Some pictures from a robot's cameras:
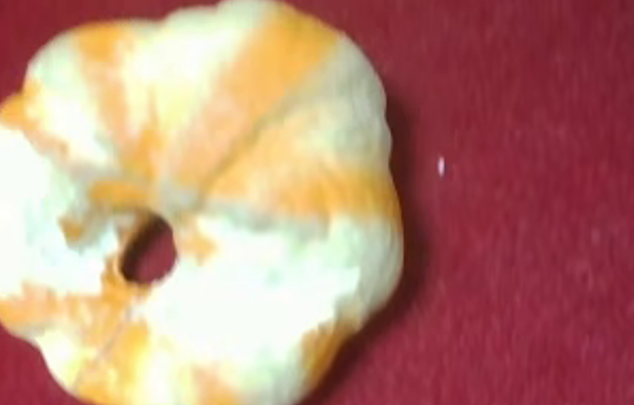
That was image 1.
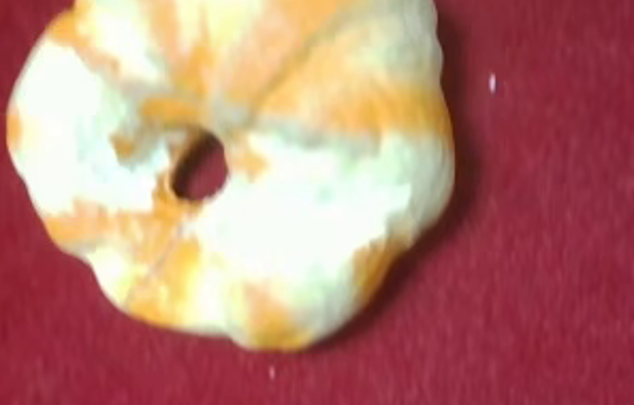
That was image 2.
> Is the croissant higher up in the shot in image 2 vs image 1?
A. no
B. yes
B.
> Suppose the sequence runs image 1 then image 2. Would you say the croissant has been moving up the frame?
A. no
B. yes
B.
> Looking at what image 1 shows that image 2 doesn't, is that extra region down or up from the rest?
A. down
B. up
B.
